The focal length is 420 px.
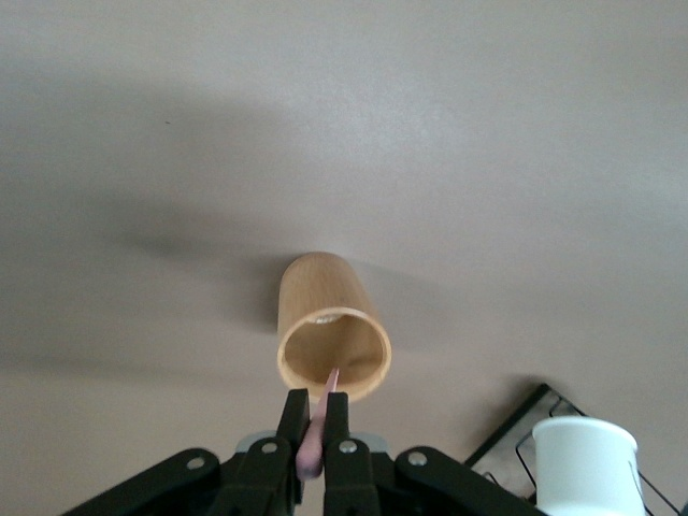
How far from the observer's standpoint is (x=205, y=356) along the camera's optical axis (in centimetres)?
41.5

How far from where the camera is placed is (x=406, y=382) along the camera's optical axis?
45.8 cm

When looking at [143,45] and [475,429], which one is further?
[475,429]

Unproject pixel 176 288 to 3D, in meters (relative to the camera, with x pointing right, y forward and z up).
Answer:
(-0.159, 0.388, -0.027)

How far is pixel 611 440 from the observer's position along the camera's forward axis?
1.250 ft

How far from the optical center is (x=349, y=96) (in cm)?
35.3

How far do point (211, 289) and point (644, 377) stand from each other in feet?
1.694

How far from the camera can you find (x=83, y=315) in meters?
0.385

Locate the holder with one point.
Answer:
(331,339)

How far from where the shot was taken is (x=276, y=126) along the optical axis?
353mm

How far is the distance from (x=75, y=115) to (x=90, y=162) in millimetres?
38

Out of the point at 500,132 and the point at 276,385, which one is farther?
the point at 276,385

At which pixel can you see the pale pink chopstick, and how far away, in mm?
[318, 428], 140 mm

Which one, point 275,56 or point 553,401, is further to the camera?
point 553,401

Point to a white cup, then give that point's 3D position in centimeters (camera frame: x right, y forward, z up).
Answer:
[585, 463], at (21.3, 36.8, -18.3)

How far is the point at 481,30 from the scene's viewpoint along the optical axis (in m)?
0.349

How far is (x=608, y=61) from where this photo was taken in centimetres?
37.2

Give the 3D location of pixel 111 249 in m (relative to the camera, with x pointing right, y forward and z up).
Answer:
(-0.210, 0.369, 0.009)

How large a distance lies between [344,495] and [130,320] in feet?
1.201

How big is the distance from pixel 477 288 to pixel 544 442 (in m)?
0.162
